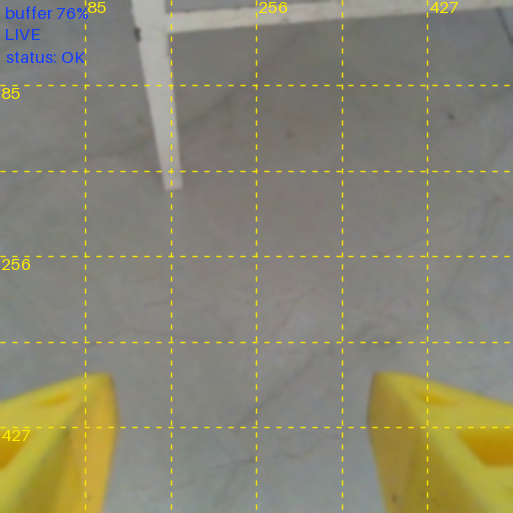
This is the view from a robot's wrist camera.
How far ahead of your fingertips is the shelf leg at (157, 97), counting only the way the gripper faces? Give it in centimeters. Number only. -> 15.4
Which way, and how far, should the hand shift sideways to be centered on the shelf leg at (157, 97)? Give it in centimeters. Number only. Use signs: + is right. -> -3.7
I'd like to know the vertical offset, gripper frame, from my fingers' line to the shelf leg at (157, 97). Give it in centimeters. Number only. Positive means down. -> -2.1
